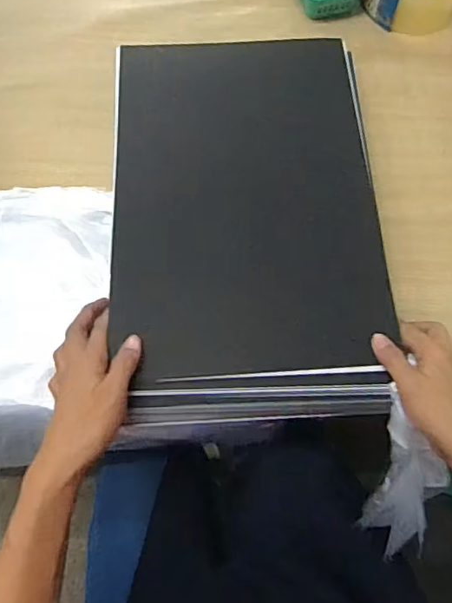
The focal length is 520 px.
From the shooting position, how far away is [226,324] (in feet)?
1.57

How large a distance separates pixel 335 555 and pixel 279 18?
2.096 ft

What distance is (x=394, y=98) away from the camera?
59.6 cm

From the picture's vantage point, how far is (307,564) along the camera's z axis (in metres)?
0.60

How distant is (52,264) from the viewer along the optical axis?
51.3cm

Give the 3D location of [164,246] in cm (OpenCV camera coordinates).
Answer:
(-5.7, -5.3, 48.9)

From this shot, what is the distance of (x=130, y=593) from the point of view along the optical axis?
558 millimetres

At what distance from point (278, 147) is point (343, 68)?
13.2 cm

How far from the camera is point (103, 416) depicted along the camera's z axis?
405 mm

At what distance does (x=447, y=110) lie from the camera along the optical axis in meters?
0.59

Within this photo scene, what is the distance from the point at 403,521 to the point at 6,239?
18.08 inches

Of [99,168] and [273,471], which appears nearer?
[99,168]

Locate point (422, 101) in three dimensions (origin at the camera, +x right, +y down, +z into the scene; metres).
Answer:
(0.239, -0.245, 0.600)

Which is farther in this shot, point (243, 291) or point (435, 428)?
point (243, 291)

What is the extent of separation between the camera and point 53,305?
50.1 cm

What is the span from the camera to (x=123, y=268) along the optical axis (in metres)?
0.47

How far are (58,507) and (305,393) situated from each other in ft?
0.69

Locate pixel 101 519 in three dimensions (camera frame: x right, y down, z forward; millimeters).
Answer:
(-141, 246, 629)

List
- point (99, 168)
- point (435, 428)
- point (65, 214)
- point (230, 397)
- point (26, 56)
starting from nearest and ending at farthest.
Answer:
point (435, 428) → point (230, 397) → point (65, 214) → point (99, 168) → point (26, 56)

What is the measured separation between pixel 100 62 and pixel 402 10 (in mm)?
388

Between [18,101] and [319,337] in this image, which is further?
[18,101]

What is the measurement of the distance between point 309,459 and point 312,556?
109 millimetres

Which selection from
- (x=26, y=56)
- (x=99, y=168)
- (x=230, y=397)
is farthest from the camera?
(x=26, y=56)
